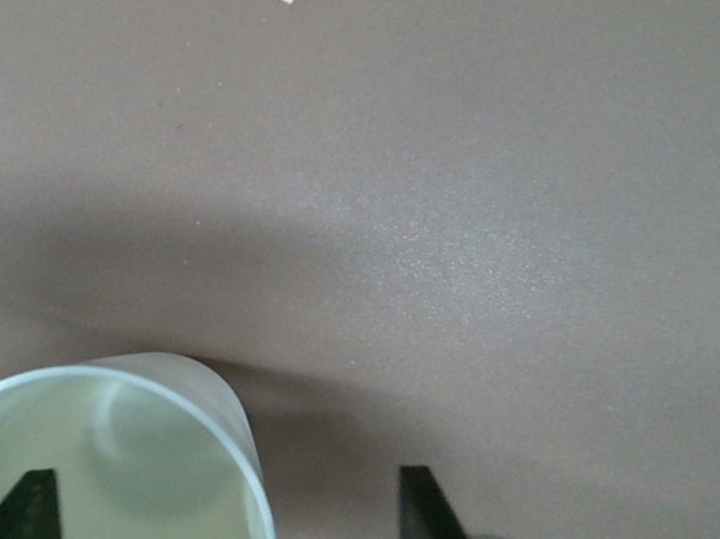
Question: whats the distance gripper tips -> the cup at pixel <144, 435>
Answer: 3.8 centimetres

